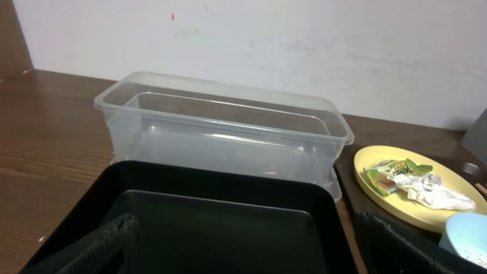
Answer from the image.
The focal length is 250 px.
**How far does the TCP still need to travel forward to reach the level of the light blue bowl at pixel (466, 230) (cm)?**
14.0 centimeters

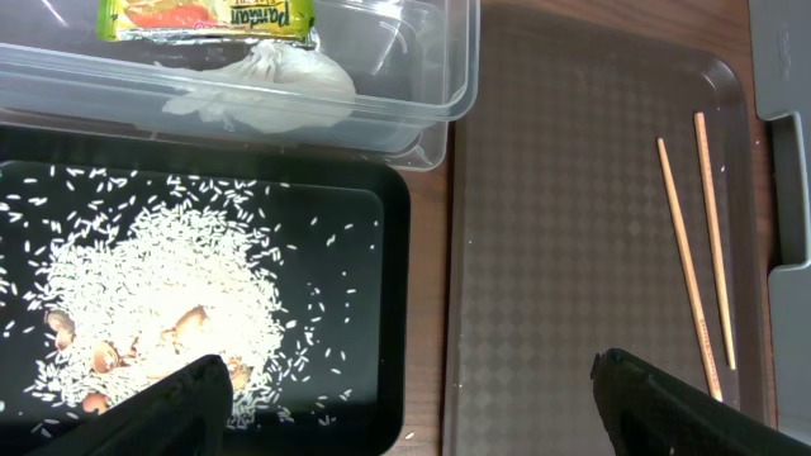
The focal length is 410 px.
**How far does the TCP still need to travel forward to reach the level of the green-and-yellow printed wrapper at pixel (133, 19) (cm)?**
22.5 centimeters

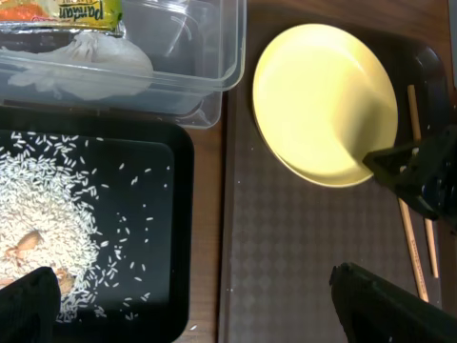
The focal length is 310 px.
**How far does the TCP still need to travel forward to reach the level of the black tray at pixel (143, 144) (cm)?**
21.5 centimeters

